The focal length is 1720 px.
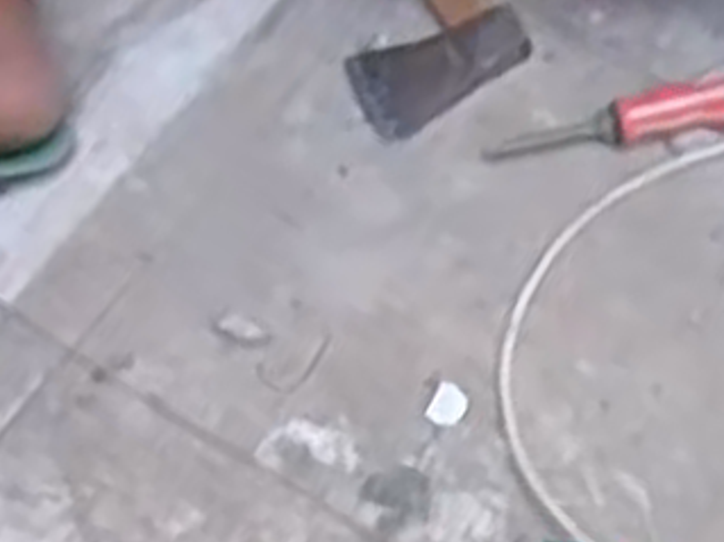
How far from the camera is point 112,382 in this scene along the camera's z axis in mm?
877

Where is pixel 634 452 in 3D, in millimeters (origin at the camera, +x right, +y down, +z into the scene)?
(133, 89, 835)

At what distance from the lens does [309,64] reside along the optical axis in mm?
960

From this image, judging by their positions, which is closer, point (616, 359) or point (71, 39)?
point (616, 359)

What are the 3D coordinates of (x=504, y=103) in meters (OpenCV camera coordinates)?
(0.078, -0.091, 0.936)

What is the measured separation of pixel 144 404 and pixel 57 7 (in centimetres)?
25.7

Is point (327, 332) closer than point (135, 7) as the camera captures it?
Yes

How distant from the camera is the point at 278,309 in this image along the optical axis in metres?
0.890

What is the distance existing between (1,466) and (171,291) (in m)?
0.121

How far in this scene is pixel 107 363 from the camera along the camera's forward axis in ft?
2.897

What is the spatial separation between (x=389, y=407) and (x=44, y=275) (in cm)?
19.8

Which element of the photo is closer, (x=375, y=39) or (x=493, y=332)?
(x=493, y=332)

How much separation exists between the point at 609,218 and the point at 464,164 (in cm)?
8.5

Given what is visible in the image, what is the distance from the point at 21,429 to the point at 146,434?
0.062 metres

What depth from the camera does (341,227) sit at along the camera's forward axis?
0.909 metres

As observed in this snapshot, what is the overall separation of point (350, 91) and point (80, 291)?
0.180 metres

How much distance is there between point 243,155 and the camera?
93.7cm

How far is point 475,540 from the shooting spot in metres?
0.818

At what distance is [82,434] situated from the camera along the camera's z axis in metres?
0.867

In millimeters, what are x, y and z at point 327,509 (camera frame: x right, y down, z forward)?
(-16, 115, 834)

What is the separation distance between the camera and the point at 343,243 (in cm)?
90.5
